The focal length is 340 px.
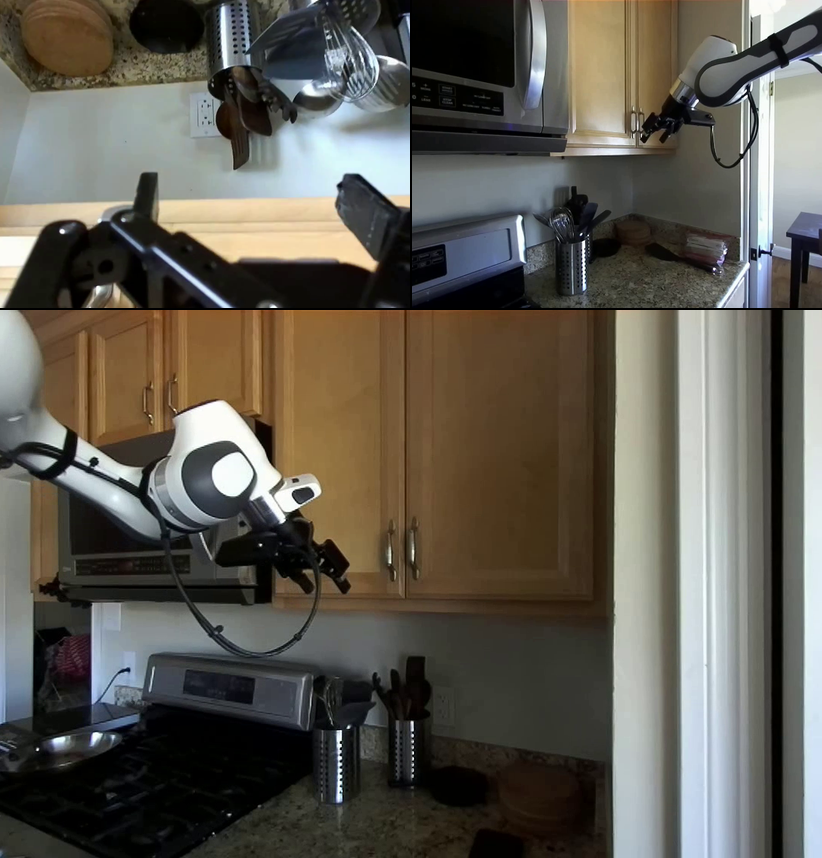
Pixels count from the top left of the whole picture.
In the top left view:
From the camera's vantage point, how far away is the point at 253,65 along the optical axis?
59.3 centimetres

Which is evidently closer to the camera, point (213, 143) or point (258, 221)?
point (258, 221)

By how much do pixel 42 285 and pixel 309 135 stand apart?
2.131 feet

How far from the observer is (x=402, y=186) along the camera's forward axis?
2.028 ft

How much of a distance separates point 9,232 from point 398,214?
1.013ft

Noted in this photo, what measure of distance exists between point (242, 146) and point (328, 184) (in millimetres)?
176

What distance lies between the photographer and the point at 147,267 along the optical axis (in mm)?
95

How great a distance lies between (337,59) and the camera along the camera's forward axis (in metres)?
0.56

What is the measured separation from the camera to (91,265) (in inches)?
4.30

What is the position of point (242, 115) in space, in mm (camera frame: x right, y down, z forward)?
(59, -62, 547)

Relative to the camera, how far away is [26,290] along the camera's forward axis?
8.0 centimetres

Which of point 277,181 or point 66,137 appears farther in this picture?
point 66,137

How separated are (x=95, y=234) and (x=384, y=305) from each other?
8.5 centimetres

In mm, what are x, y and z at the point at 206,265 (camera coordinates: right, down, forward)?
(0, 28, 86)

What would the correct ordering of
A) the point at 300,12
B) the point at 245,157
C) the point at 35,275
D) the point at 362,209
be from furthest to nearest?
the point at 245,157
the point at 300,12
the point at 362,209
the point at 35,275

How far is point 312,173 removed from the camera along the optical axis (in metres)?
0.64

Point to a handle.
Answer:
(97, 299)

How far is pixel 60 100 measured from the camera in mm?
769
